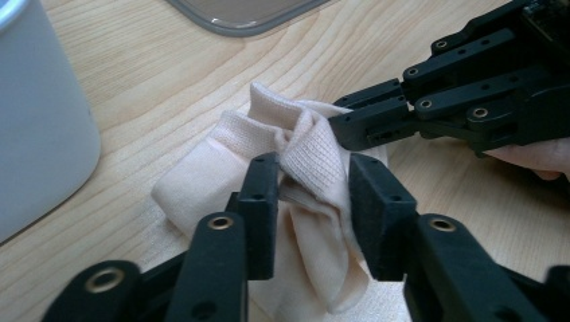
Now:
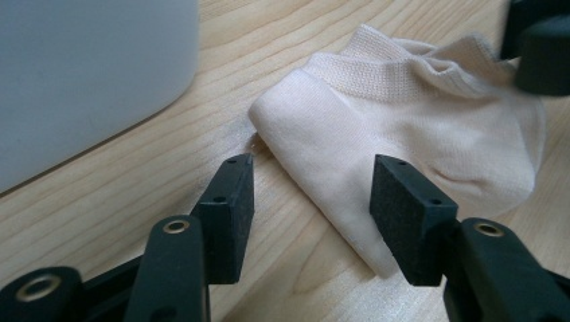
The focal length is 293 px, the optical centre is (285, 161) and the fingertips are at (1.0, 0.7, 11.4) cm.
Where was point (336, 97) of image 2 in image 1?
[240, 165]
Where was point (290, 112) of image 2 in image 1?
[192, 191]
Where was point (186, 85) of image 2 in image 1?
[88, 172]
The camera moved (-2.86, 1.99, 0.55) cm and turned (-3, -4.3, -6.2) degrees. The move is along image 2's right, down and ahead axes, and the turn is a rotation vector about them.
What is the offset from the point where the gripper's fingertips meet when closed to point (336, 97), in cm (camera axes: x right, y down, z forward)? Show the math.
In image 1: (240, 165)
Lens distortion: small
Corrected for the turn = (240, 165) rotated by (3, 4.3, 6.2) degrees = (263, 146)
Disparity in x = 263 - 336 = -73 px
Pixels from centre = 263 - 285 = -22 px
Depth = (focal length × move right - pixels from centre × move ahead) / disparity = (293 × (-2.86) - (-22) × 0.55) / (-73) = (-837.98 - (-12.1)) / (-73) = -825.88 / (-73) = 11.3 cm
Right of the camera = (x - centre x) × depth / focal length = (336 - 285) × 11.3 / 293 = 2.0 cm
Down from the camera = (y - centre y) × depth / focal length = (97 - 161) × 11.3 / 293 = -2.5 cm
Offset = (right, down, depth) - fingertips = (2.0, -2.5, 11.3) - (1.0, 0.7, 11.4) = (1.0, -3.2, -0.1) cm
Between the fingers? no
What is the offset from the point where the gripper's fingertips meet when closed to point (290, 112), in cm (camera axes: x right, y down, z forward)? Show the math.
In image 1: (192, 191)
Lens distortion: small
Corrected for the turn = (192, 191) rotated by (3, 4.3, 6.2) degrees = (214, 166)
Disparity in x = 214 - 290 = -76 px
Pixels from centre = 214 - 285 = -71 px
Depth = (focal length × move right - pixels from centre × move ahead) / disparity = (293 × (-2.86) - (-71) × 0.55) / (-76) = (-837.98 - (-39.05)) / (-76) = -798.93 / (-76) = 10.5 cm
Right of the camera = (x - centre x) × depth / focal length = (290 - 285) × 10.5 / 293 = 0.2 cm
Down from the camera = (y - centre y) × depth / focal length = (112 - 161) × 10.5 / 293 = -1.8 cm
Offset = (right, down, depth) - fingertips = (0.2, -1.8, 10.5) - (1.0, 0.7, 11.4) = (-0.8, -2.5, -0.9) cm
Between the fingers? no
